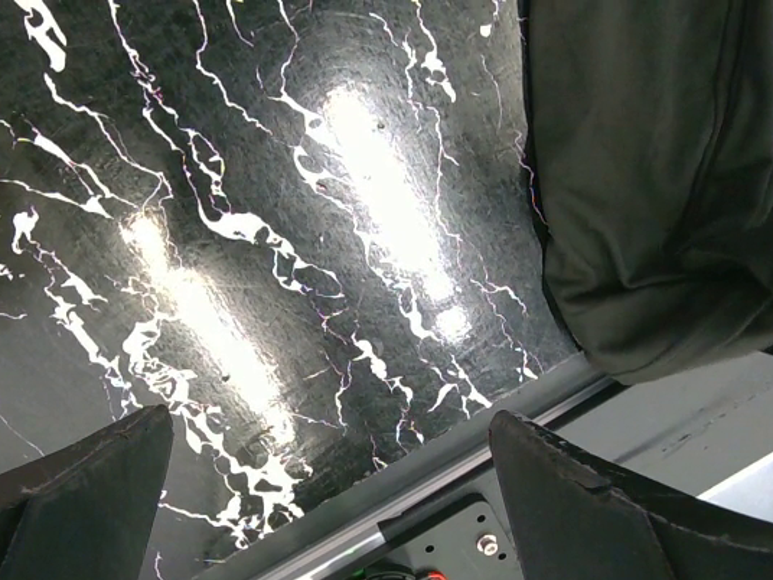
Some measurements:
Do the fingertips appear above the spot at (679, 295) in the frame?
No.
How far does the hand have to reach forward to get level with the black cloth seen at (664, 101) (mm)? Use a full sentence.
The along-axis distance from the fingertips to the black cloth seen at (664, 101) works out to 210mm.
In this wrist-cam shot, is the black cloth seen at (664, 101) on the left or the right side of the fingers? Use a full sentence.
To line up with the black cloth seen at (664, 101), the gripper must shift right.
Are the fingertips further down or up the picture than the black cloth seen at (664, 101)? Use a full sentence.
The fingertips are further down in the picture.
